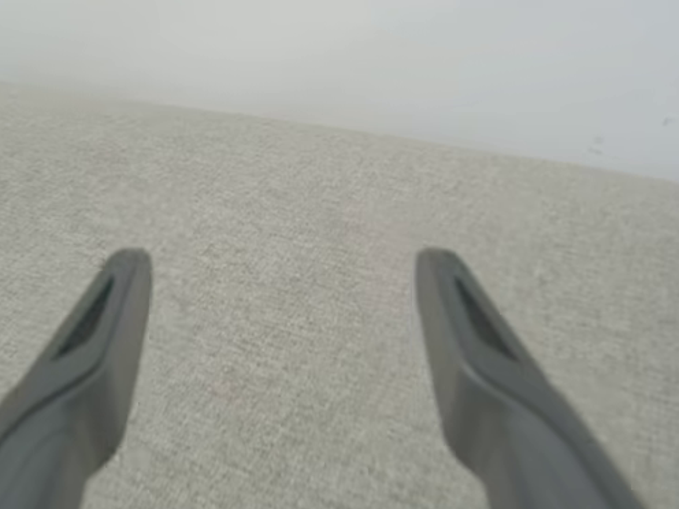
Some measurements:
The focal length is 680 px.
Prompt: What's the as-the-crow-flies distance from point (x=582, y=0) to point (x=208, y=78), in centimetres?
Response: 30.9 centimetres

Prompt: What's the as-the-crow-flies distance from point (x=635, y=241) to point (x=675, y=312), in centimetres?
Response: 4.7 centimetres

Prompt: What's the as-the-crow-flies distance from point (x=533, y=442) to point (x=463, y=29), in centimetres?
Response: 44.6 centimetres

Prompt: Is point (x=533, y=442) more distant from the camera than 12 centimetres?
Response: no

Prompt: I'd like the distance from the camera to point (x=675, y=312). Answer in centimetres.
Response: 23.3 centimetres

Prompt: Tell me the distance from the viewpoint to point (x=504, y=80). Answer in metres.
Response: 0.487 metres

